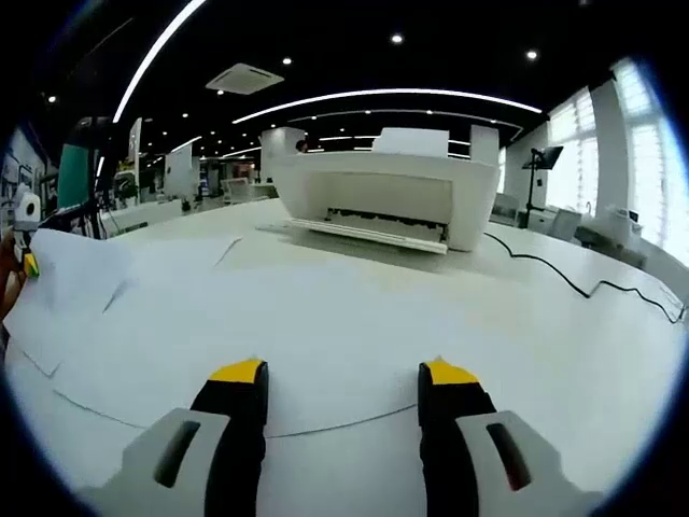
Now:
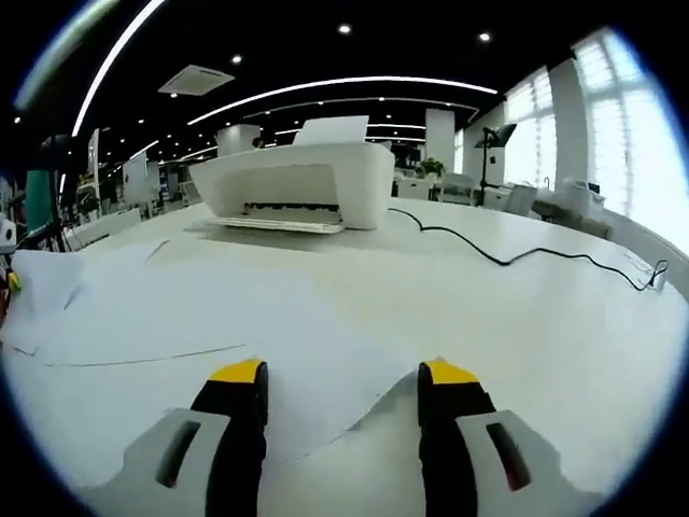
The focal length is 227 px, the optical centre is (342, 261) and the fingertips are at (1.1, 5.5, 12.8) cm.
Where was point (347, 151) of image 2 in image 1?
[463, 167]
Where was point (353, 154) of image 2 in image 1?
[473, 172]
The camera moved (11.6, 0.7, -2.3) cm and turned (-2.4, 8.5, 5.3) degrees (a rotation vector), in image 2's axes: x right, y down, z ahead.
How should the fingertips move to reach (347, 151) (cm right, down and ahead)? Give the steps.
In image 1: (463, 167)
Lens distortion: too large to triangulate
Estimated depth ≈ 29.3 cm
Right of the camera ≈ 0.6 cm
Down from the camera ≈ -15.5 cm
Offset = (right, down, depth) − fingertips = (0.6, -15.5, 29.3) − (1.1, 5.5, 12.8) = (-0.5, -21.0, 16.5) cm
Between the fingers? no
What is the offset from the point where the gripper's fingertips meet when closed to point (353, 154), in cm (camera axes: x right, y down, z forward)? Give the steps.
In image 1: (473, 172)
Lens distortion: too large to triangulate
Estimated depth ≈ 29.3 cm
Right of the camera ≈ 1.5 cm
Down from the camera ≈ -15.0 cm
Offset = (right, down, depth) − fingertips = (1.5, -15.0, 29.3) − (1.1, 5.5, 12.8) = (0.4, -20.5, 16.5) cm
Between the fingers? no
